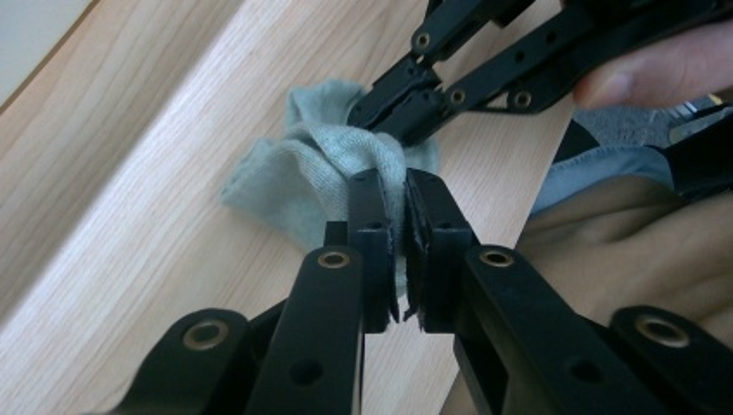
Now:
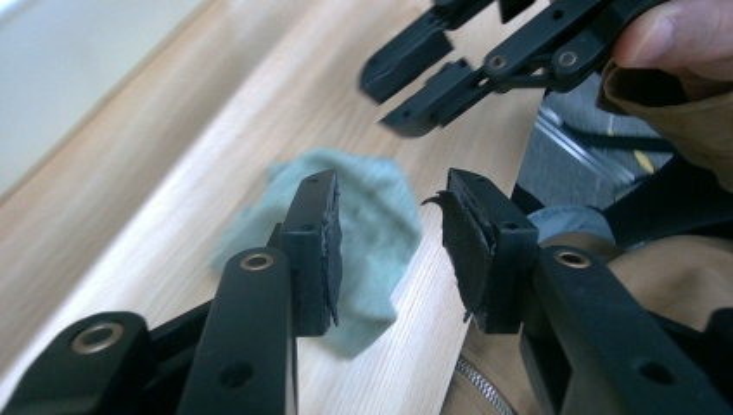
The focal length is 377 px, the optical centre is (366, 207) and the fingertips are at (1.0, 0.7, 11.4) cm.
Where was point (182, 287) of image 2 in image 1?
[192, 224]
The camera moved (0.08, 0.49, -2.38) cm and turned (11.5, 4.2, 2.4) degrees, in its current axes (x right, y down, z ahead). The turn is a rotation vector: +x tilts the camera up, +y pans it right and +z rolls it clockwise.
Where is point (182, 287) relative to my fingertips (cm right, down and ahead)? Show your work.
Match in image 1: (192, 224)
Lens distortion: small
Without the rotation = (192, 224) rotated by (-11.5, -4.2, -2.4) degrees = (153, 312)
Shift in x = 153 - 182 = -29 px
Pixels from centre = 153 - 366 = -213 px
Depth = (focal length × move right - pixels from centre × move ahead) / shift = (377 × 0.08 - (-213) × (-2.38)) / (-29) = (30.16 - 506.94) / (-29) = -476.78 / (-29) = 16.4 cm
Right of the camera = (x - centre x) × depth / focal length = (182 - 366) × 16.4 / 377 = -8.0 cm
Down from the camera = (y - centre y) × depth / focal length = (287 - 207) × 16.4 / 377 = 3.5 cm
Offset = (right, down, depth) - fingertips = (-8.0, 3.5, 16.4) - (1.0, 0.7, 11.4) = (-9.0, 2.8, 5.0) cm
Would closing now pinch that exact spot? no
